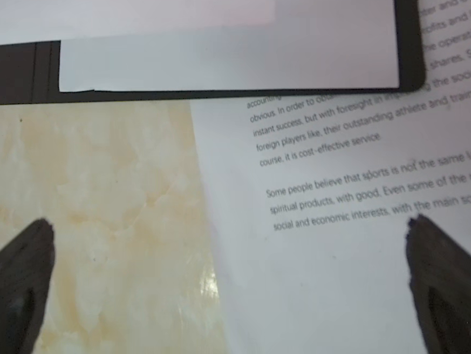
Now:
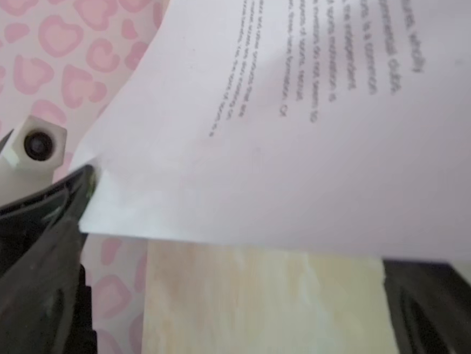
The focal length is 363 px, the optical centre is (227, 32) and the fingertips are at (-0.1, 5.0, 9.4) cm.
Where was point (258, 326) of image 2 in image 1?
out of view
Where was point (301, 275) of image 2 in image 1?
[13, 146]
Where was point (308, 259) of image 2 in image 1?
[19, 134]
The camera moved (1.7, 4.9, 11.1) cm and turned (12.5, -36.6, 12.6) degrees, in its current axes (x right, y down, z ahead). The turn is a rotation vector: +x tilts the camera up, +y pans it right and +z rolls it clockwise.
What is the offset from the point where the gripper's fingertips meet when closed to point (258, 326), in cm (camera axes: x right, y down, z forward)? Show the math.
Match in image 1: out of view, so can't triangulate
Depth ≈ 19.9 cm
Right of the camera ≈ 1.7 cm
Down from the camera ≈ 15.1 cm
From the fingertips = (right, down, depth) − fingertips = (1.7, 15.1, 19.9) − (-0.1, 5.0, 9.4) = (1.8, 10.1, 10.5) cm
If I closed now, would that point be between the fingertips? no
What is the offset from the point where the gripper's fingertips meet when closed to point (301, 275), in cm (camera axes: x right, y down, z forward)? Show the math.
Match in image 1: (13, 146)
Lens distortion: small, but non-square pixels can throw off triangulation
Depth ≈ 16.7 cm
Right of the camera ≈ 3.4 cm
Down from the camera ≈ 10.5 cm
From the fingertips = (right, down, depth) − fingertips = (3.4, 10.5, 16.7) − (-0.1, 5.0, 9.4) = (3.5, 5.5, 7.3) cm
If I closed now, would that point be between the fingertips? no
